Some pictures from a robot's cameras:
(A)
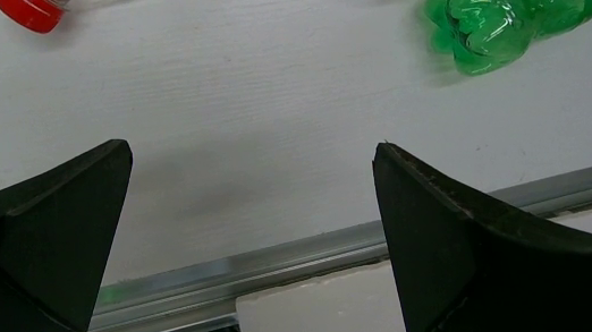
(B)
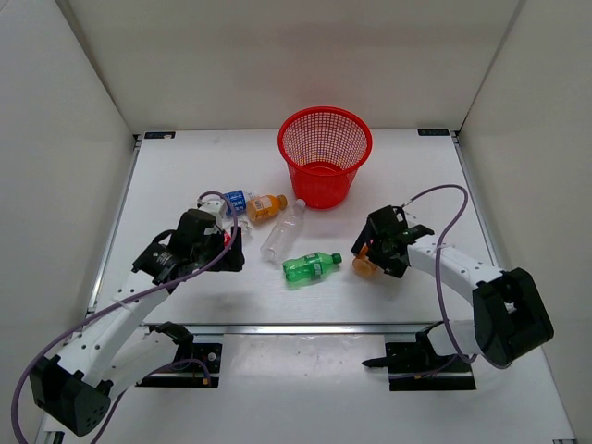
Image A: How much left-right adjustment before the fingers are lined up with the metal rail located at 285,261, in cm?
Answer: right by 2.0
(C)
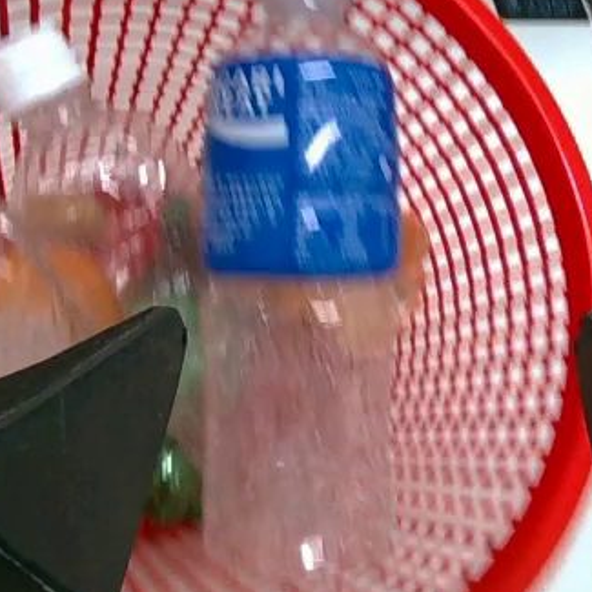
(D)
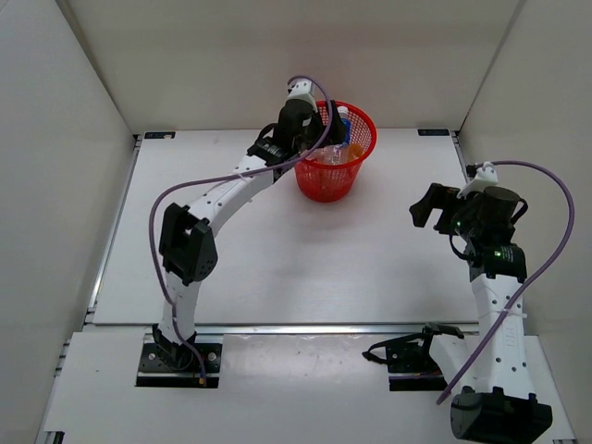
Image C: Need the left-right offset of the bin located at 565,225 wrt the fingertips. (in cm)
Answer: right by 7.1
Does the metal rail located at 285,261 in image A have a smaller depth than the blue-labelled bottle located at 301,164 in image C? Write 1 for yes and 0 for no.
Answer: 0
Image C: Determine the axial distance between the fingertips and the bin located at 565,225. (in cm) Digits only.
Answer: 10.9
